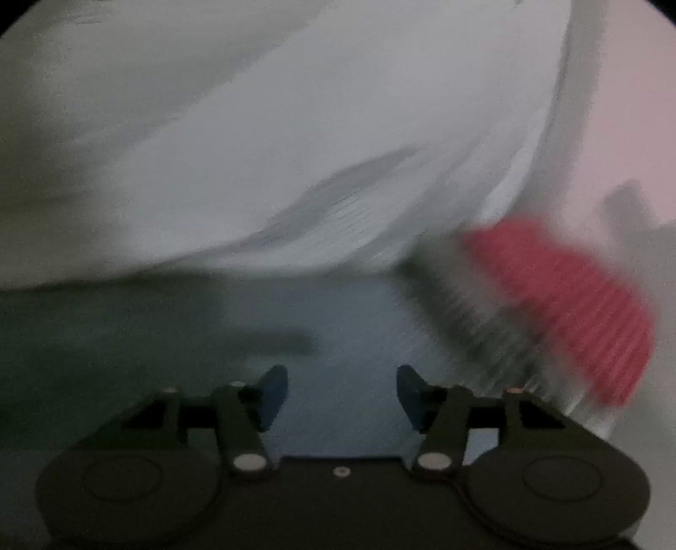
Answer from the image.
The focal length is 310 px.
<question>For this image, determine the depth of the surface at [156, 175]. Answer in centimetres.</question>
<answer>Approximately 20.7cm</answer>
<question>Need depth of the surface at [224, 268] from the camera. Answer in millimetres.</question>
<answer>Approximately 287mm</answer>
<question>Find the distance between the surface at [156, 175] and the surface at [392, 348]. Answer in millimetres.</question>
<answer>Approximately 255mm</answer>
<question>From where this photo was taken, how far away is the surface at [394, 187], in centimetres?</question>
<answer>Approximately 33.0cm</answer>
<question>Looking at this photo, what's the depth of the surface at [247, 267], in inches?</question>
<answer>Approximately 11.8in</answer>
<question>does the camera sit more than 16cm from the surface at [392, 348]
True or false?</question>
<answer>True</answer>
